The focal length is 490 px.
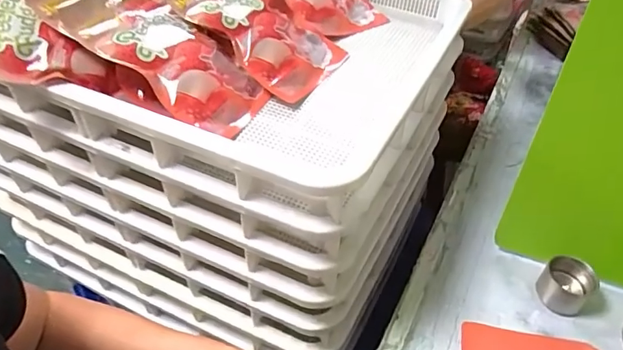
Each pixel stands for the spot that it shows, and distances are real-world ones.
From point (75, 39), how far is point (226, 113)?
170 mm

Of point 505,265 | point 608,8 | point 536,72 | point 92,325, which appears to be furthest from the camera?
point 536,72

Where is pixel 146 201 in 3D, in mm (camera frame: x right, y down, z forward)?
(-193, 32, 579)

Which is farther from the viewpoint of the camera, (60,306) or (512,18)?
(512,18)

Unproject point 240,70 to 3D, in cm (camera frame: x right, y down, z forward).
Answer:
(-8.4, -12.4, 58.5)

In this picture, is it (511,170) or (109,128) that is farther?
(511,170)

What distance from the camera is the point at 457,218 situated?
2.461 feet

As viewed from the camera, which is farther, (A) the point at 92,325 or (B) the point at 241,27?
(B) the point at 241,27

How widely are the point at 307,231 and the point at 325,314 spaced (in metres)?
0.169

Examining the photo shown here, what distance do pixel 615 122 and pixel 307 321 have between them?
446mm

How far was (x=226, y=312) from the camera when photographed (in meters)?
0.682

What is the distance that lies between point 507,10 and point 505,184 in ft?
1.936

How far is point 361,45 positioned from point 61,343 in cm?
51.3

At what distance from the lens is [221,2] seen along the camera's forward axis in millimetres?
611

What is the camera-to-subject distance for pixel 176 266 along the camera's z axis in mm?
657

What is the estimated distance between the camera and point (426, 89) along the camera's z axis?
0.596 metres

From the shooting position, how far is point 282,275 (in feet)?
1.887

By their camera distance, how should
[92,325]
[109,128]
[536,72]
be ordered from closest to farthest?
[92,325] < [109,128] < [536,72]

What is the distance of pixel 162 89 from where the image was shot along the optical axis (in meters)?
0.522

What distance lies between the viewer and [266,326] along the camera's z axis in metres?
0.660

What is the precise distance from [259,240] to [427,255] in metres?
0.277

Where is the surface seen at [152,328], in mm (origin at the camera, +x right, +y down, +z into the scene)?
(-136, 132, 422)

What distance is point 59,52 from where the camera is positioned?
20.92 inches
